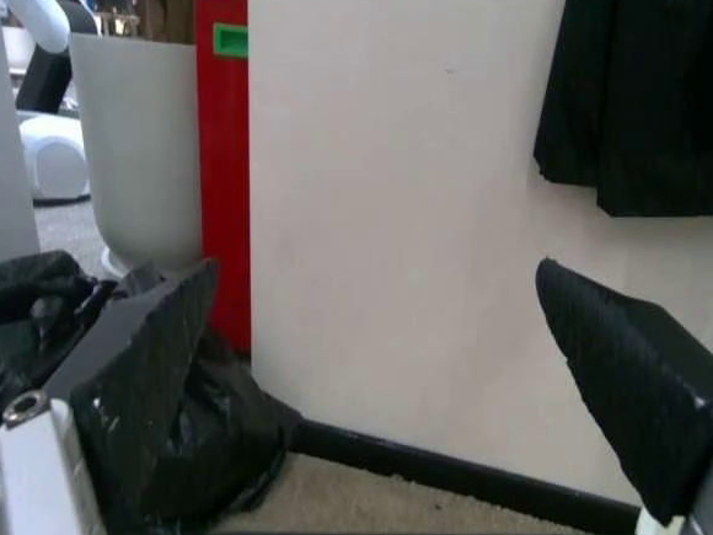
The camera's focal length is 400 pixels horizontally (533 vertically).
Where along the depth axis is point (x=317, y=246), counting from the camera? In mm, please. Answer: 600 mm
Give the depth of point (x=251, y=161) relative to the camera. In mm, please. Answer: 590 mm
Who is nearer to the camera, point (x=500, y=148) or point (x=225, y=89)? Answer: point (x=500, y=148)
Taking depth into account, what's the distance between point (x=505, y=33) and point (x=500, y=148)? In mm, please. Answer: 101 mm
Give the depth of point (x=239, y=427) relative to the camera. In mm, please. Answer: 551 mm
